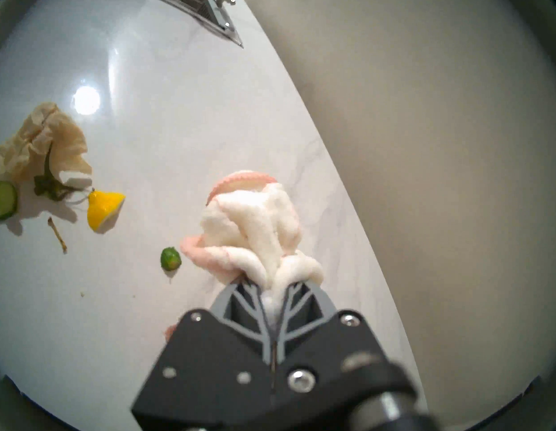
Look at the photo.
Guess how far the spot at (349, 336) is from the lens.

63 mm

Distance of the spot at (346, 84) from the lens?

812 mm

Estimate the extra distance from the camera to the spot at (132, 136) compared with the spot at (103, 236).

55 mm

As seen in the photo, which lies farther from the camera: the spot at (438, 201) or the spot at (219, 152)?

the spot at (438, 201)

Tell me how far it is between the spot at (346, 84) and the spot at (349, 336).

967 mm

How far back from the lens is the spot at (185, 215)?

228 mm

